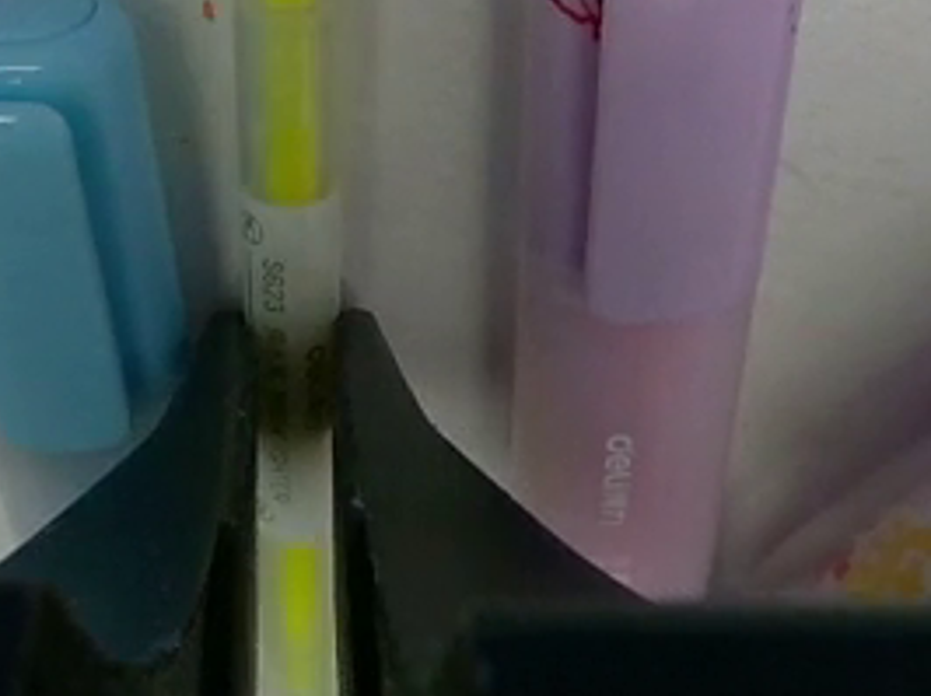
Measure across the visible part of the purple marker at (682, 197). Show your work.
True size ≈ 2.2 cm
Edge pixels: (526, 177), (769, 209)
Apparent size = √((769 - 526)² + (209 - 177)²) = 245 px
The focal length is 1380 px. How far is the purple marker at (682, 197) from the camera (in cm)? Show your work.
Distance = focal length × true size / apparent size = 1380 × 2.2 / 245 = 12.4 cm
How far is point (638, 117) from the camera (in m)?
0.117
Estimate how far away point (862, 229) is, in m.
0.142
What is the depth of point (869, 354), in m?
0.152
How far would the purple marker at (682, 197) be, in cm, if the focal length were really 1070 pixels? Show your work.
Distance = focal length × true size / apparent size = 1070 × 2.2 / 245 = 9.6 cm
